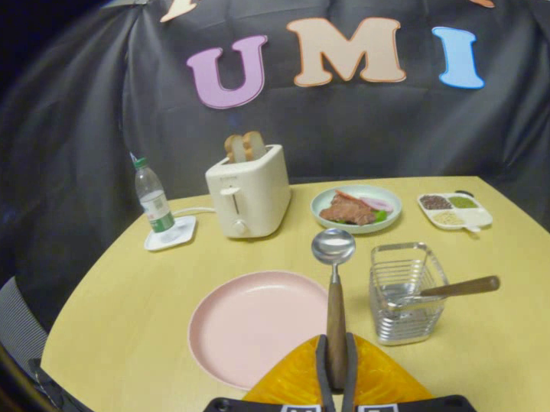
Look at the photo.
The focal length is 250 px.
What is the depth value of the bare pink plate located at (250, 325)?

Looking through the camera, the bare pink plate located at (250, 325) is about 316 mm away.

Let me know the depth of the toaster located at (248, 191).

The z-distance from the camera to the toaster located at (248, 191) is 480 mm.

Any idea how far the toaster located at (248, 191) is from the table located at (517, 351)?

A straight line from the toaster located at (248, 191) to the table located at (517, 351) would be 529 mm long.

